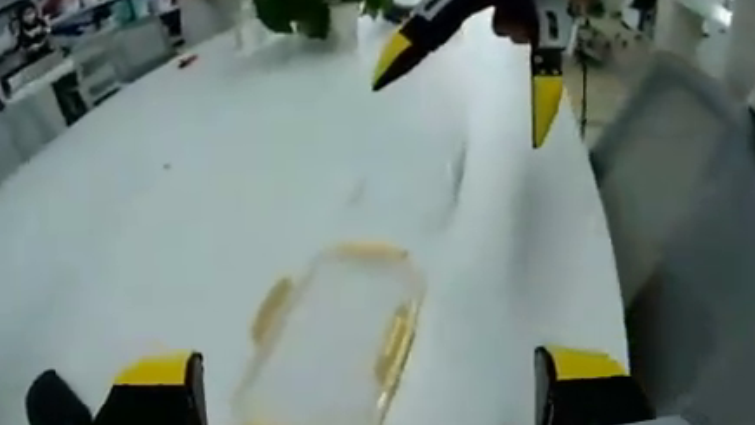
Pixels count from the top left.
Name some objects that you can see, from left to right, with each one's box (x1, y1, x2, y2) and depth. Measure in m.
gray chair: [71, 35, 123, 109], 2.096 m
gray chair: [116, 17, 175, 83], 2.169 m

